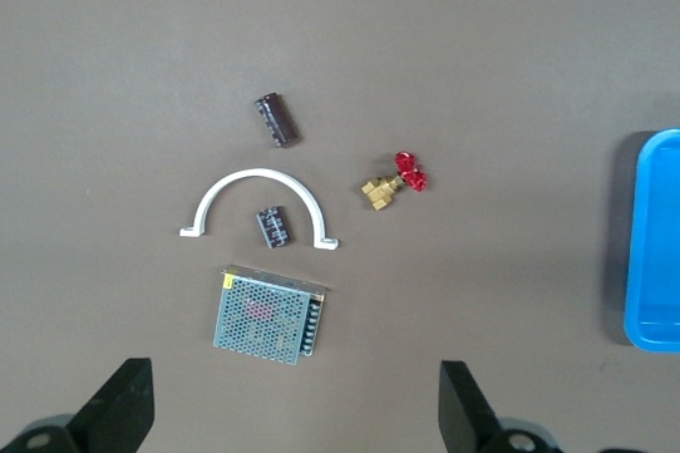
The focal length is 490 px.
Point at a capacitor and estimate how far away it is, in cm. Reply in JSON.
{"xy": [277, 119], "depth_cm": 58.7}
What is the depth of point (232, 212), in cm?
63.0
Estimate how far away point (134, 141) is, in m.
0.628
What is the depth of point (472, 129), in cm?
58.6
